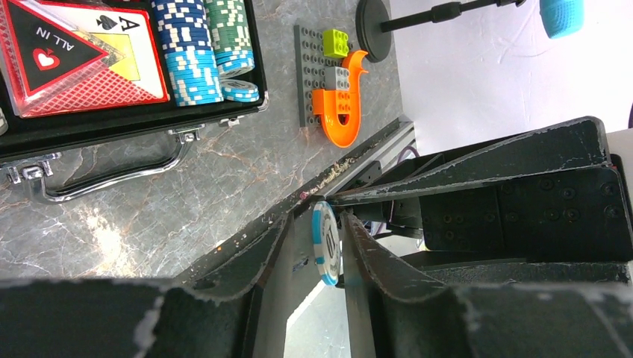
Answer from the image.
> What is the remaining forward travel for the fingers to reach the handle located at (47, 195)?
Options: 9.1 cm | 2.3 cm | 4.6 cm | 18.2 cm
4.6 cm
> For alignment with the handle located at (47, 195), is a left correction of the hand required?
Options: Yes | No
Yes
